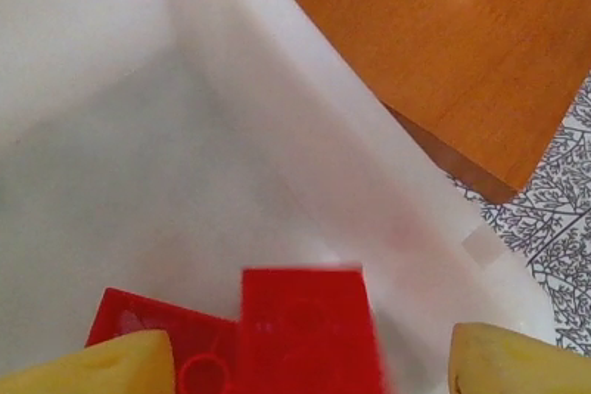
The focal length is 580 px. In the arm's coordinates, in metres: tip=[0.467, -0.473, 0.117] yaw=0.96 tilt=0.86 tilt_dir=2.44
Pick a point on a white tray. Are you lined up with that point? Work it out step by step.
White tray: pixel (267, 71)
Going straight down, the gripper lands at: (281, 371)
Offset right in the image ≈ -0.007 m
Offset up in the image ≈ 0.067 m
Image right, in the arm's axes = (cos(yaw), sin(yaw)) = (cos(0.96), sin(0.96)) = (0.574, 0.819)
Image up, in the arm's axes = (-sin(yaw), cos(yaw)) = (-0.819, 0.574)
Move = offset right × image right + offset up × image up = -0.007 × (0.574, 0.819) + 0.067 × (-0.819, 0.574) = (-0.059, 0.033) m
Goal = tip + move = (0.467, -0.473) + (-0.059, 0.033) = (0.408, -0.440) m
Length of the move = √((-0.059)² + 0.033²) = 0.068 m
Lined up (within 0.02 m)? 0.068 ≥ 0.02, so no
